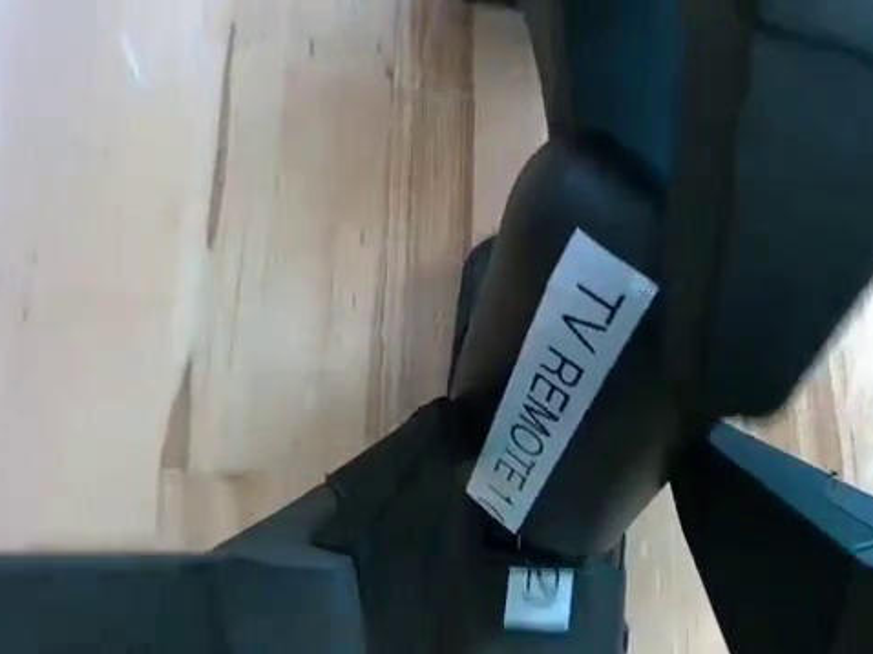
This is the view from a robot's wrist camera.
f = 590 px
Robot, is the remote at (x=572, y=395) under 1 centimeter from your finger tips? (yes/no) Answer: no
